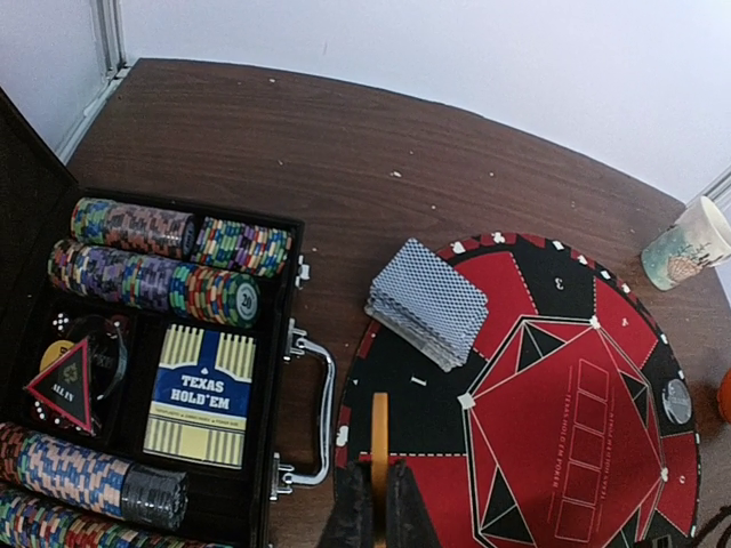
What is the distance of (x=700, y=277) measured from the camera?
55.8 cm

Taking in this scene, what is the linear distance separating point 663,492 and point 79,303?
1.983 ft

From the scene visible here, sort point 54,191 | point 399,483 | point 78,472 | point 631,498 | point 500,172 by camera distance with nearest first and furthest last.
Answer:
point 399,483, point 78,472, point 54,191, point 631,498, point 500,172

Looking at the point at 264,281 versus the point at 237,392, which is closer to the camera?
the point at 237,392

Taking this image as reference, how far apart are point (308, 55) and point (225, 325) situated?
40.0 cm

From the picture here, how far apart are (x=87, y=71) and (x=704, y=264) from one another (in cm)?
89.3

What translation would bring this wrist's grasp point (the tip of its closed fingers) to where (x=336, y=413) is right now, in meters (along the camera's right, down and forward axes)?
(-0.031, 0.042, 0.179)

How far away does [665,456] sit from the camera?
0.34 meters

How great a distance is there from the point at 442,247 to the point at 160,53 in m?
0.48

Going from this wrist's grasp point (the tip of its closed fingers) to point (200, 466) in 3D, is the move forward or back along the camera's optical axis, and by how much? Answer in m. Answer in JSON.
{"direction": "forward", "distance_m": 0.114}

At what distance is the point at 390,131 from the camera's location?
17.75 inches

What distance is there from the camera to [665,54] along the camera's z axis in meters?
0.41

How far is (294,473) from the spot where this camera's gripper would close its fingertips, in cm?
15.9

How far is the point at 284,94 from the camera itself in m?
0.43

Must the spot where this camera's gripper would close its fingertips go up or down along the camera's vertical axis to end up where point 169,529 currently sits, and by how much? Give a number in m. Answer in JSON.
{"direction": "down", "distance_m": 0.092}

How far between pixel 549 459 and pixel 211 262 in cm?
33.1

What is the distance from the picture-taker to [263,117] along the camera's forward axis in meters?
0.40

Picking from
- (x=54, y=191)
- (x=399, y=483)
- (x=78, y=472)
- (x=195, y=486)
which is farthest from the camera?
(x=54, y=191)

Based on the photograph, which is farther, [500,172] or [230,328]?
[500,172]

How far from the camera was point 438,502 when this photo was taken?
0.846 ft

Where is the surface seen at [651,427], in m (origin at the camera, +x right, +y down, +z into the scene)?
(0.321, 0.165, 0.350)

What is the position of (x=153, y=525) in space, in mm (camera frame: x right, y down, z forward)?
(-133, 142, 172)

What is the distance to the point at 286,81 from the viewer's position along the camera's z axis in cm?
44.8

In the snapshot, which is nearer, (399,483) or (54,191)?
(399,483)

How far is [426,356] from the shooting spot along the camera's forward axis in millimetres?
314

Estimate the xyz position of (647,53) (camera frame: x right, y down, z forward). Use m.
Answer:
(0.413, -0.357, 0.412)

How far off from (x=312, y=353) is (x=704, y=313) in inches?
26.18
